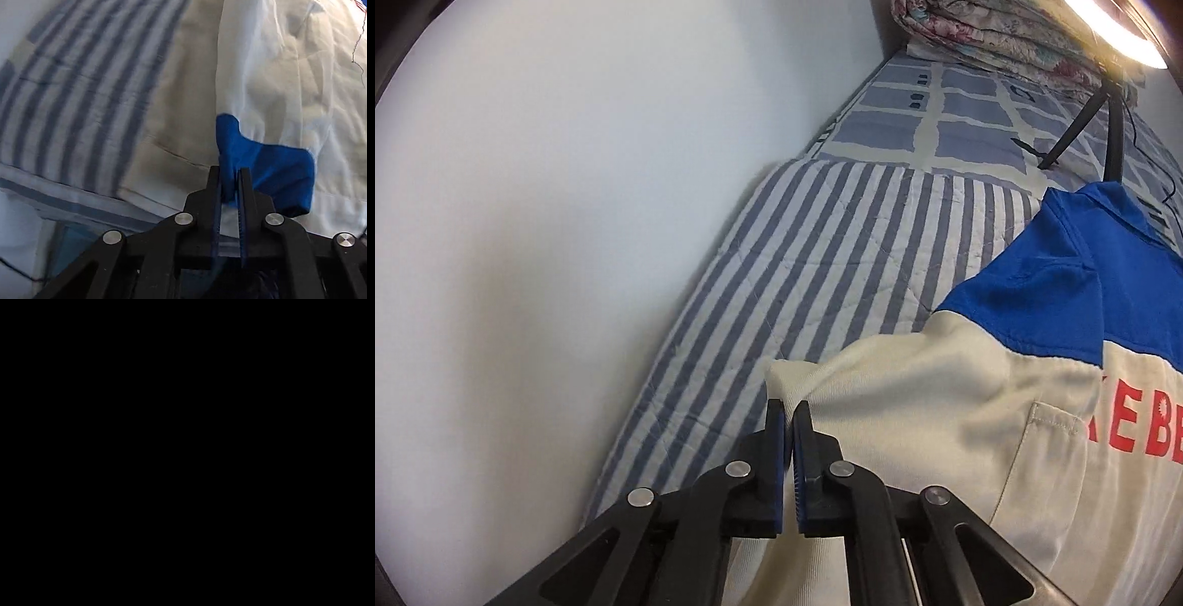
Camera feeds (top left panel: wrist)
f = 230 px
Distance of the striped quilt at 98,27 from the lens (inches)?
It's 8.2 in away.
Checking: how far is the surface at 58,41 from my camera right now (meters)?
Approximately 0.196 m.
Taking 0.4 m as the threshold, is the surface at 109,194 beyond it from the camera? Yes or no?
no
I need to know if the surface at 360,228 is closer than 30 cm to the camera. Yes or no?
yes
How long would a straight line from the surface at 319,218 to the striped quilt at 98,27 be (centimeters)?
29.2 cm or so.
